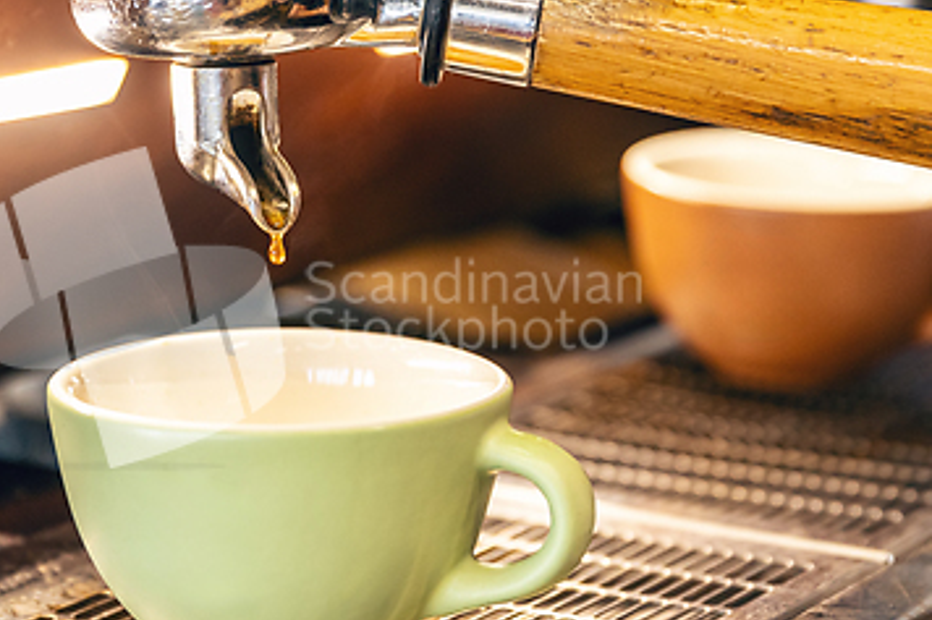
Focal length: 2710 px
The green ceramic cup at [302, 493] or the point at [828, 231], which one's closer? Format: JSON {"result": "green ceramic cup at [302, 493]"}
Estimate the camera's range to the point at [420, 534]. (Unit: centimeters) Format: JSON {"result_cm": 54.9}
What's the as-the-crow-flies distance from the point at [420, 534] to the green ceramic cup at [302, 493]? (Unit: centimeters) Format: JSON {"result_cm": 2.7}
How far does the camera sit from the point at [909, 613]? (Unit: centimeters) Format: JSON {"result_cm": 59.9}
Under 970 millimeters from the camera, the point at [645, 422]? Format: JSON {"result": true}
